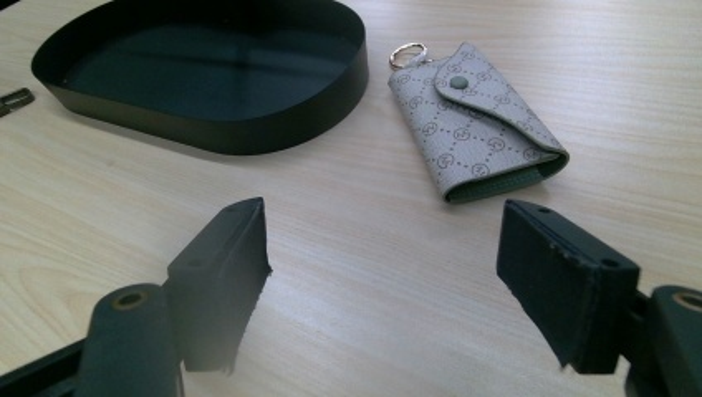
**how far is the point at x=651, y=70 from the point at x=509, y=285 in real life
Report lengths in millimetres. Digits only.**
226

**camera distance: the point at x=621, y=311 less than the point at x=649, y=66?**
yes

**Camera-wise, the point at x=651, y=70 or the point at x=388, y=252, which is closer?**
point at x=388, y=252

**Estimate how far from the lens the point at x=509, y=285 is. Report lengths in millimetres. Digits only.**
98

**Measure the straight-line distance from the point at x=388, y=252 to the point at x=384, y=153. Report lengths in millimetres. Digits only.**
67

**For the log: distance between the point at x=648, y=133 and the point at x=649, y=66? Report lengths in millimetres. Digits only.**
65

**Give the depth of the point at x=384, y=153 relative to the camera. Report lengths in millimetres. Digits only.**
215

**depth from camera for the point at x=648, y=133
Report lengths in millimetres. Digits only.**
198

